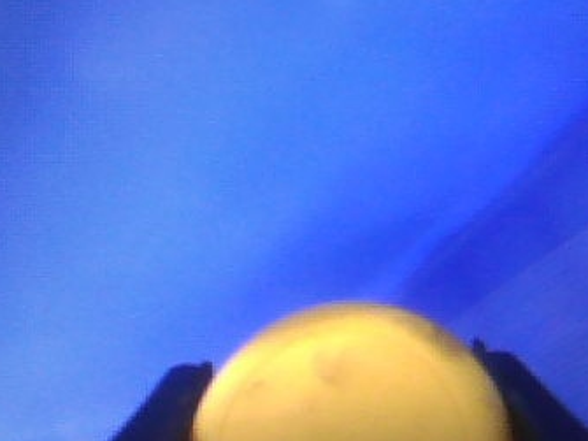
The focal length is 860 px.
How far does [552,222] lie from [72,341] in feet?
0.299

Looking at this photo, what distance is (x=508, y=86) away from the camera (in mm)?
138

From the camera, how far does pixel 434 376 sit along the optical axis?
91 millimetres

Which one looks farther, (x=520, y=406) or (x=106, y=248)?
(x=106, y=248)

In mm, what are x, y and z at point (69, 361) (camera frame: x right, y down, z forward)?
(-42, 26, 164)

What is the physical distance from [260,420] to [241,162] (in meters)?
0.050

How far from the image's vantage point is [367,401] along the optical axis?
0.288 ft

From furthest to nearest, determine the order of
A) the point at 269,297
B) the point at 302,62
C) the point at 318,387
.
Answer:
the point at 269,297 → the point at 302,62 → the point at 318,387

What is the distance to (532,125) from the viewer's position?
15.2 centimetres

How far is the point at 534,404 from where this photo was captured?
0.095m

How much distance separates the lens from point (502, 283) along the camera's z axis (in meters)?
0.173

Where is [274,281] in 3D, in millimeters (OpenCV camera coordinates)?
(-4, 12, 169)

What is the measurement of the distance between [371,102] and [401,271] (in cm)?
6.7

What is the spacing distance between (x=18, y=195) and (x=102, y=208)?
0.043 ft

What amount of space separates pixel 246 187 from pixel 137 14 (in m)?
0.044

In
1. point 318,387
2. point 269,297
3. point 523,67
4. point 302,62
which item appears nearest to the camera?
point 318,387

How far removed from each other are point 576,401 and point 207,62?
0.099 m

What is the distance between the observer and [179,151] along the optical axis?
0.395ft

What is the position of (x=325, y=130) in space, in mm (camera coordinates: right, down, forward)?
(5, -13, 129)

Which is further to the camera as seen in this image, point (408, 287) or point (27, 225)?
point (408, 287)

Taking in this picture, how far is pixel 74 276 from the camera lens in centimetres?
13.9

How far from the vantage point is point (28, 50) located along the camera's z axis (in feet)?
0.309

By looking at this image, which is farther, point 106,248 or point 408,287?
point 408,287
